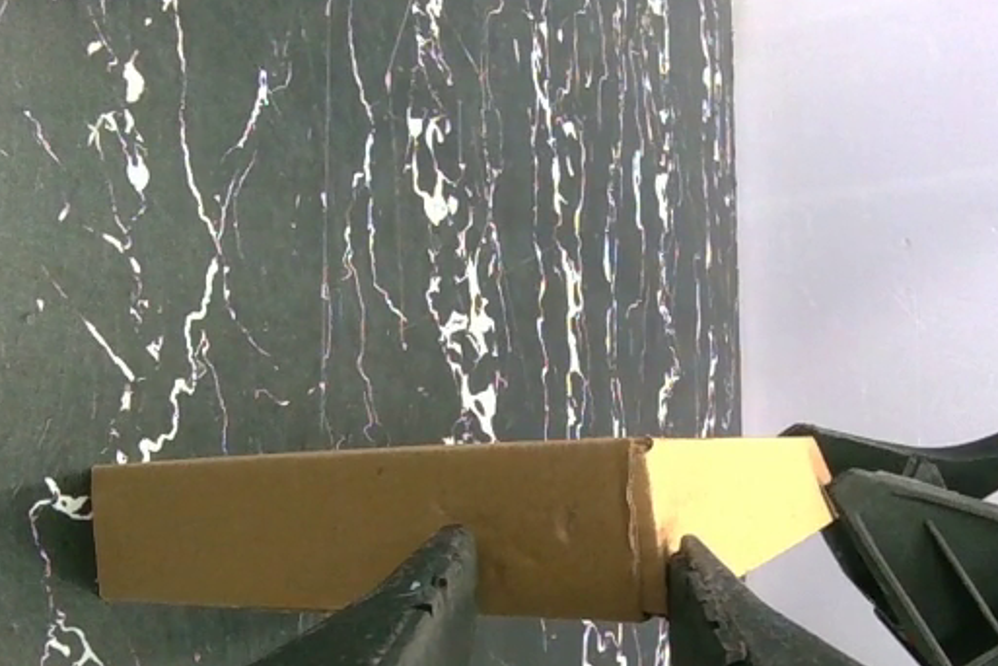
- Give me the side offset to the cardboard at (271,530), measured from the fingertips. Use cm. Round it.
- 6 centimeters to the left
